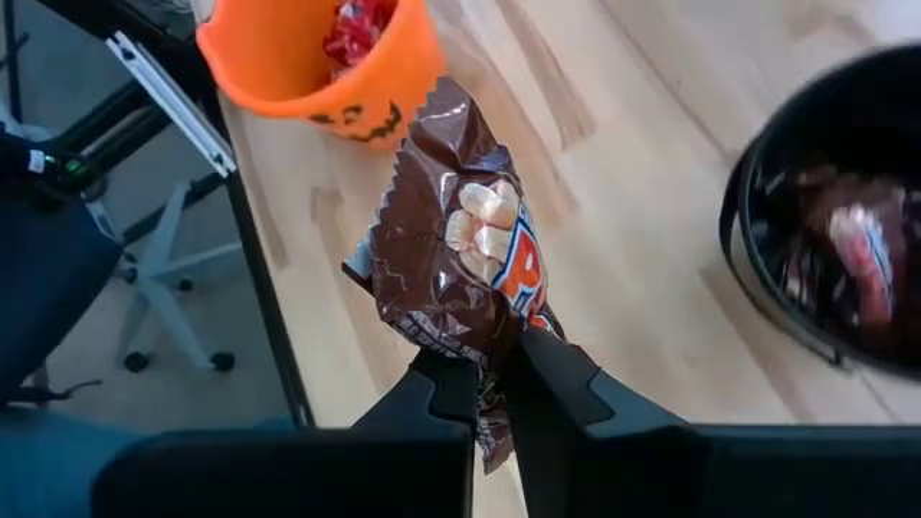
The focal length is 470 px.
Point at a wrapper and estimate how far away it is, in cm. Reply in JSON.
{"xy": [446, 264], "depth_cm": 8.2}
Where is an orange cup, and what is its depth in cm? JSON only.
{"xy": [261, 36], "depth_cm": 36.4}
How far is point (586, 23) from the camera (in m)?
0.383
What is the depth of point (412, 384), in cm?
6.9
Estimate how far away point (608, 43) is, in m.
0.373
